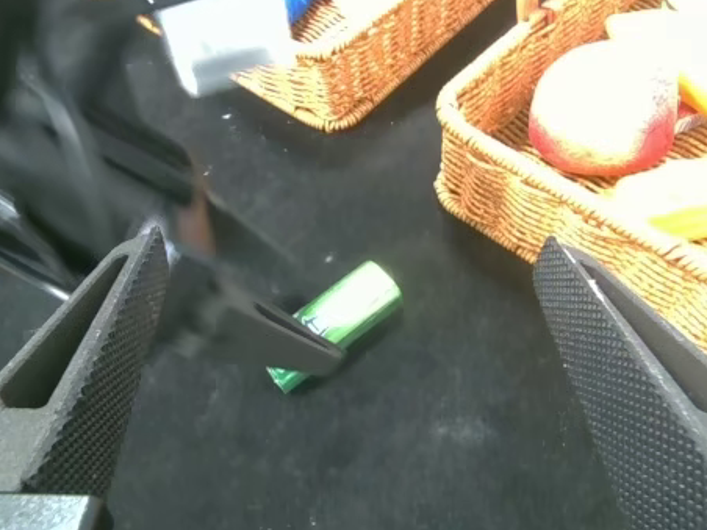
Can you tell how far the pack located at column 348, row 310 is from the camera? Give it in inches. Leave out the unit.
10.6

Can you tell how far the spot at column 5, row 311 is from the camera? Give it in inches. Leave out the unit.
12.4

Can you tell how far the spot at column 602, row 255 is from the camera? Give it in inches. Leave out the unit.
9.7

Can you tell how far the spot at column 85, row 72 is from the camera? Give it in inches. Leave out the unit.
6.0

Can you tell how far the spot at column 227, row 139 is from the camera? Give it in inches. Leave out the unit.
14.8

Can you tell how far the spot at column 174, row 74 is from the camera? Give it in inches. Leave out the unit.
16.8

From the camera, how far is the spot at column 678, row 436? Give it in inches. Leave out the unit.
3.2

